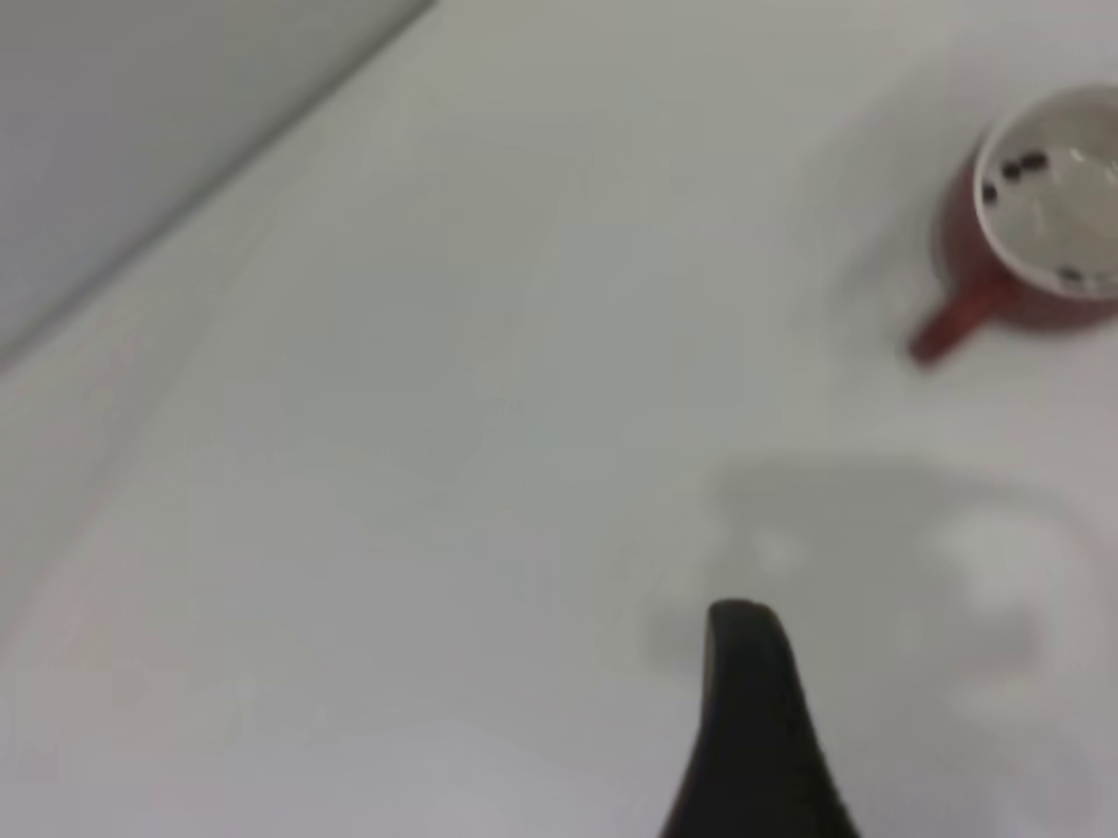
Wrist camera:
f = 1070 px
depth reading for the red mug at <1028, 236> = 0.443 metres.
